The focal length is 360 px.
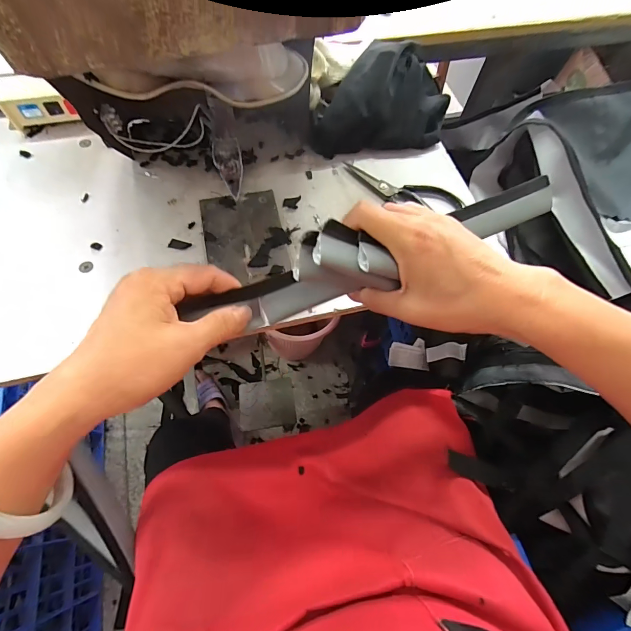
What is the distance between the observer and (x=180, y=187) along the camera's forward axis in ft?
1.512

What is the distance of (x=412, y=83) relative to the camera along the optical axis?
48.4 centimetres

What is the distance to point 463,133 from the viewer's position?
64.5cm

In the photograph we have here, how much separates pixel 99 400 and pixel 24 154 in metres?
0.458

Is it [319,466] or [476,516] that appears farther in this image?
[319,466]

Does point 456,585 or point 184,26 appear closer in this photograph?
point 184,26

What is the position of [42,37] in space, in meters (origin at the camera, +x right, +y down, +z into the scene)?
(-0.152, -0.155, 0.201)

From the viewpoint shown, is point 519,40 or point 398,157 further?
point 519,40

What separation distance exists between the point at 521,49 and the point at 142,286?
74.6 centimetres

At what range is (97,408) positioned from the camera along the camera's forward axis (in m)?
0.198

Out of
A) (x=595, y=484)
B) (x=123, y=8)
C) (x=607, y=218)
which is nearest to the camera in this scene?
(x=123, y=8)

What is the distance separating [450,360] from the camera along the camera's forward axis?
22.76 inches

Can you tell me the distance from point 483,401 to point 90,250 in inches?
21.86

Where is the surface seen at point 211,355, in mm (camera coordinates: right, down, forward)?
(-308, 119, 1069)

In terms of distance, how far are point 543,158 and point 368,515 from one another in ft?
1.565

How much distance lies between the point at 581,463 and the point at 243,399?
61.8 centimetres

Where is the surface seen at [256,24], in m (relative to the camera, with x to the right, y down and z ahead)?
(-0.036, -0.177, 0.221)

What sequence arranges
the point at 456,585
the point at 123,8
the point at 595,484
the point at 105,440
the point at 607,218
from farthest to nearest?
1. the point at 105,440
2. the point at 595,484
3. the point at 607,218
4. the point at 456,585
5. the point at 123,8

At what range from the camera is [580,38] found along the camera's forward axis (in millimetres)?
651

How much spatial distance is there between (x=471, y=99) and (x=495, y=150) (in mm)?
315

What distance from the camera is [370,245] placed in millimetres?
246

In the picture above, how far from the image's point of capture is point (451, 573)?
0.365 m

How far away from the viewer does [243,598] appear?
37.1cm
